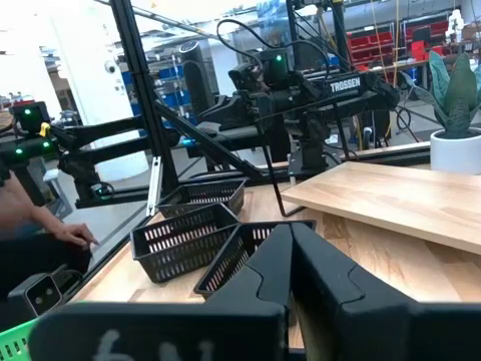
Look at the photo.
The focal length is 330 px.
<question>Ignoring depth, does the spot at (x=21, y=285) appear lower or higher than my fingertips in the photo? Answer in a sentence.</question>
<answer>In the photo, the spot at (x=21, y=285) appears lower than the fingertips.</answer>
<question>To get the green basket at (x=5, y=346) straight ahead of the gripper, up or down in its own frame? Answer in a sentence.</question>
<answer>To aim directly at the green basket at (x=5, y=346), the end effector must shift, in its own frame, down.</answer>
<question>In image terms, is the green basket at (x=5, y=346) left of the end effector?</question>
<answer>yes</answer>
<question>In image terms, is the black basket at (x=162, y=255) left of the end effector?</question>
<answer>yes</answer>
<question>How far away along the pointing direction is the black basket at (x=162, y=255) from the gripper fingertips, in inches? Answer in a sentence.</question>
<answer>Along where the gripper points, the separation between its tips and the black basket at (x=162, y=255) is 12.0 in.</answer>
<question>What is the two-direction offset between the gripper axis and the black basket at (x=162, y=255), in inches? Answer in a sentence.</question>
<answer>The sideways and vertical offset from the gripper's axis to the black basket at (x=162, y=255) is 5.7 in to the left and 8.2 in down.</answer>
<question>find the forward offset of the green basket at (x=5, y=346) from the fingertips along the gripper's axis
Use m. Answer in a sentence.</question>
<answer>The axial distance from the jaws to the green basket at (x=5, y=346) is 0.141 m.</answer>
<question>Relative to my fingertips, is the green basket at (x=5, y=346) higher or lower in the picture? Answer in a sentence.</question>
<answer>The green basket at (x=5, y=346) is lower in the picture.</answer>
